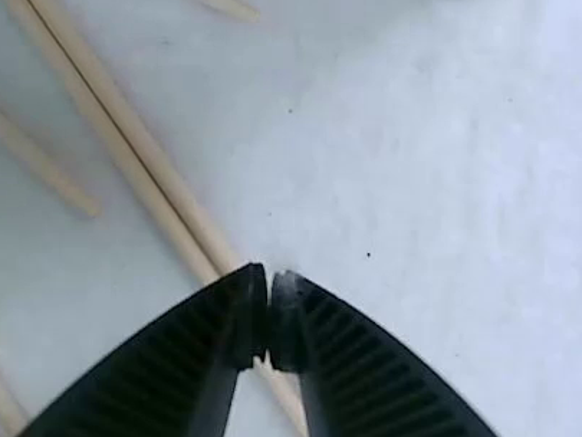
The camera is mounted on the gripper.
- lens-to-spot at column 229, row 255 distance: 17.5 cm
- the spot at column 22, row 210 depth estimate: 17.7 cm
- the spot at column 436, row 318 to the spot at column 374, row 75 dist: 6.8 cm
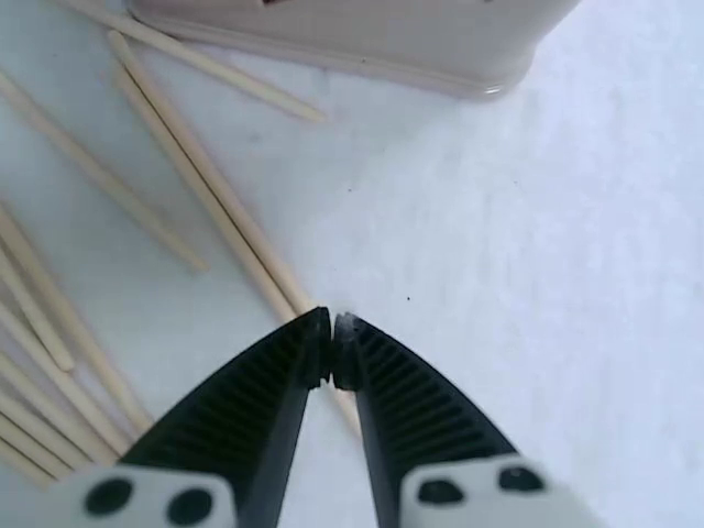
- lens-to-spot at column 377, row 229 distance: 17.9 cm
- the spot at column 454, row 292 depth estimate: 17.8 cm
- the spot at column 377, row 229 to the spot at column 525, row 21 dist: 7.9 cm
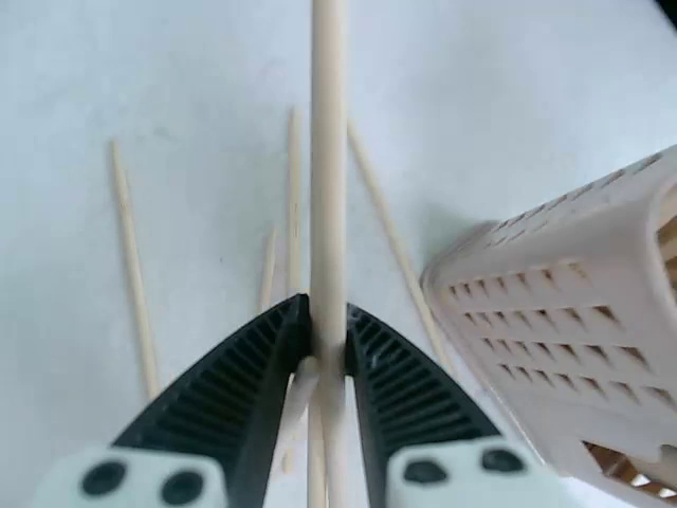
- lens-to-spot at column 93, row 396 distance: 23.8 cm
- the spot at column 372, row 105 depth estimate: 31.0 cm
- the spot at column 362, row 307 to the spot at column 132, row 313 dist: 12.4 cm
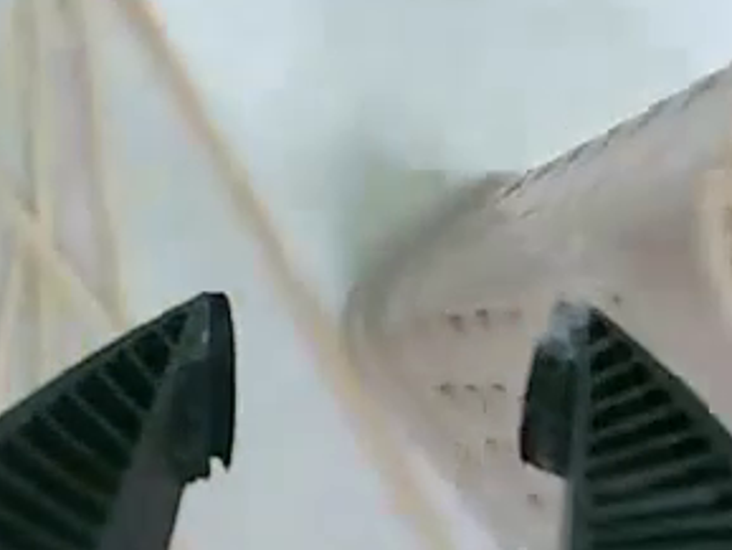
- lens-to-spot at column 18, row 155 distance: 28.3 cm
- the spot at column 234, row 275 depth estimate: 29.5 cm
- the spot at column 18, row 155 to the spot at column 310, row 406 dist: 9.7 cm
